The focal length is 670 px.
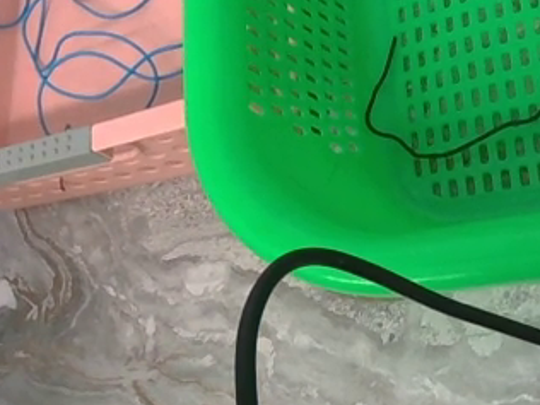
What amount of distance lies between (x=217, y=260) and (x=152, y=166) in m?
0.053

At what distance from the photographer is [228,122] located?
209 millimetres

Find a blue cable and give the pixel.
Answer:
(108,16)

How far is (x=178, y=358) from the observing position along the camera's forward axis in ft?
1.001

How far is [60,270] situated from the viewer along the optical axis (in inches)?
13.81

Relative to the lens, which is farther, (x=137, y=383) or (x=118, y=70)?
(x=118, y=70)

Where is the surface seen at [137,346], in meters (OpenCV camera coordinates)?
(-0.064, 0.069, 0.317)

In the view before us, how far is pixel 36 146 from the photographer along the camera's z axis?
0.856ft

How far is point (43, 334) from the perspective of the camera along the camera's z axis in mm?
345

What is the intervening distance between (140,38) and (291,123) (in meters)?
0.162

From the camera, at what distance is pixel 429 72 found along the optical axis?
0.916ft

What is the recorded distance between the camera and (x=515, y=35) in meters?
0.266

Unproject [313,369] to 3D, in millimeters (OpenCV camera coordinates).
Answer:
(18, 69, 275)

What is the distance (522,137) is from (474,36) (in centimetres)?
4.7

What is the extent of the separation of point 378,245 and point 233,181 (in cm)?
4.9

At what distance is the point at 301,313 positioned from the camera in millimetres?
284

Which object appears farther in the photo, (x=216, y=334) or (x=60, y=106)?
(x=60, y=106)
